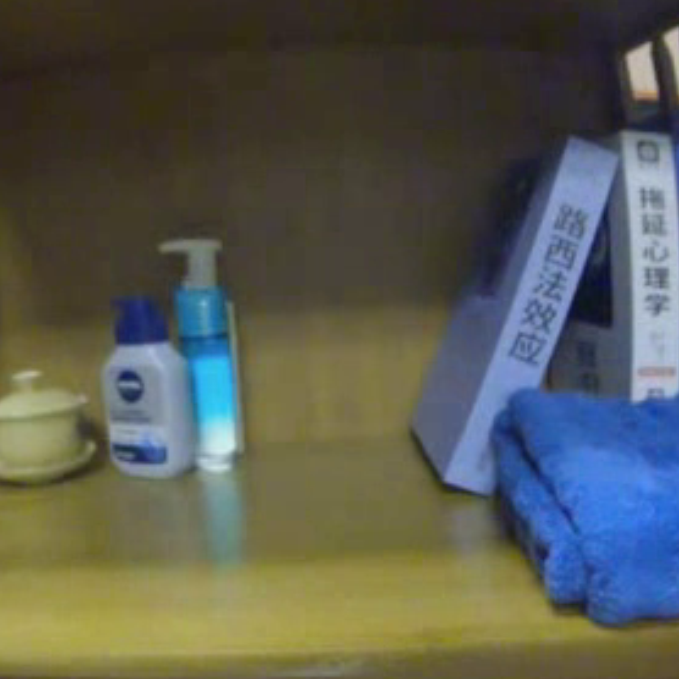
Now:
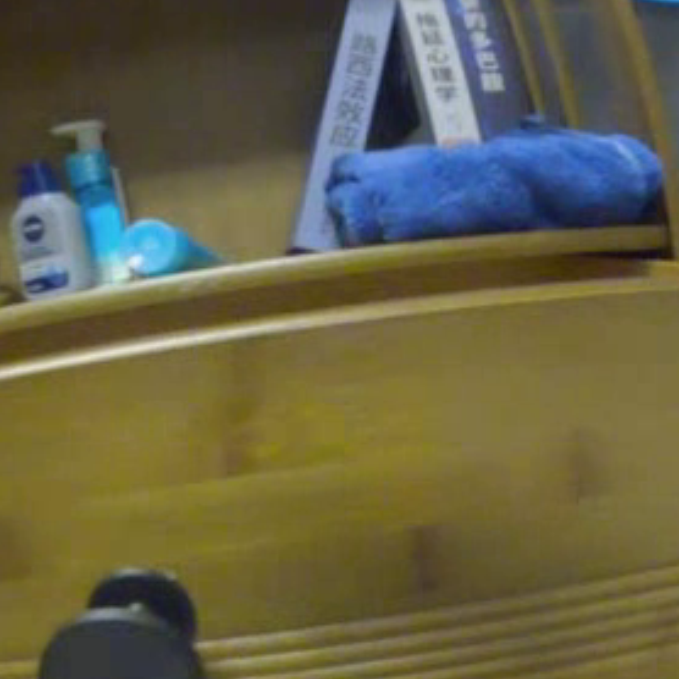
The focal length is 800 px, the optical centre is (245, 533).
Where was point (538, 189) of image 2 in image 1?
out of view
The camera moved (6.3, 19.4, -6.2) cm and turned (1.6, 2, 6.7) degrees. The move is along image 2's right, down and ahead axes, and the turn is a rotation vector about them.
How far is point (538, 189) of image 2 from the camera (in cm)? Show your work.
Same point in image 1: out of view, so can't triangulate
Depth by eye: about 34.2 cm
